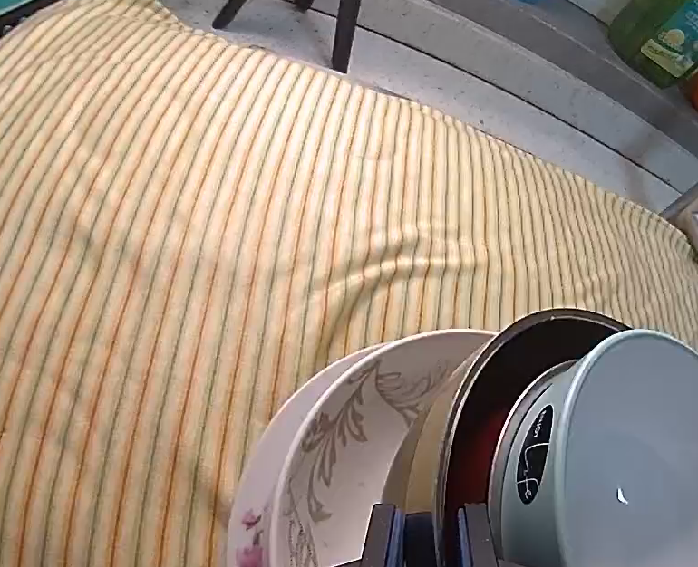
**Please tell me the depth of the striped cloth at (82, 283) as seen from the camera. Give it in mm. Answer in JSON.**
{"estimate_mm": 227}

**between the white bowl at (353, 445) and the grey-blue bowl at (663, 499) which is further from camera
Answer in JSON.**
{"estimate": "white bowl"}

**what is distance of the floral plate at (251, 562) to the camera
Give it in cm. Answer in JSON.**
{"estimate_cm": 16.5}

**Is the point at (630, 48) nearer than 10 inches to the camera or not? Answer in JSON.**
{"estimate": false}

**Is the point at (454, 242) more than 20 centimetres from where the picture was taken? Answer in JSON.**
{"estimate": true}

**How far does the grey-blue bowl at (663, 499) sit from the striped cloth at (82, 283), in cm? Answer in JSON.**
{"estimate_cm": 23.6}

